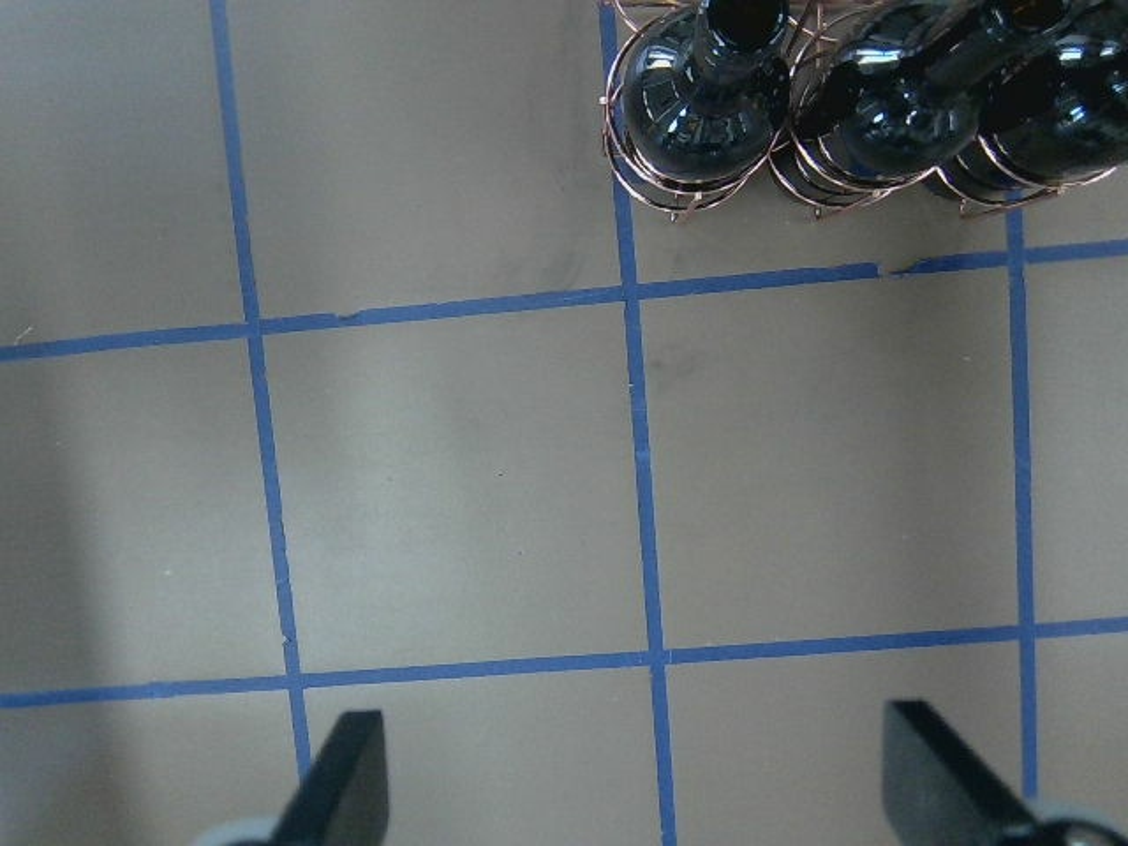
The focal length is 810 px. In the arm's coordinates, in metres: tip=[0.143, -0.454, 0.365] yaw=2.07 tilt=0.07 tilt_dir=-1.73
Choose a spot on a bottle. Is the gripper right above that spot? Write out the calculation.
Bottle: at (707, 89)
Going straight down, the gripper lands at: (622, 485)
Offset right in the image ≈ 0.037 m
Offset up in the image ≈ 0.186 m
Image right, in the arm's axes = (cos(yaw), sin(yaw)) = (cos(2.07), sin(2.07)) = (-0.479, 0.878)
Image up, in the arm's axes = (-sin(yaw), cos(yaw)) = (-0.878, -0.479)
Move = offset right × image right + offset up × image up = 0.037 × (-0.479, 0.878) + 0.186 × (-0.878, -0.479) = (-0.181, -0.057) m
Target = tip + move = (0.143, -0.454) + (-0.181, -0.057) = (-0.038, -0.511) m
Length of the move = √((-0.181)² + (-0.057)²) = 0.190 m
Lined up (within 0.02 m)? 0.190 ≥ 0.02, so no
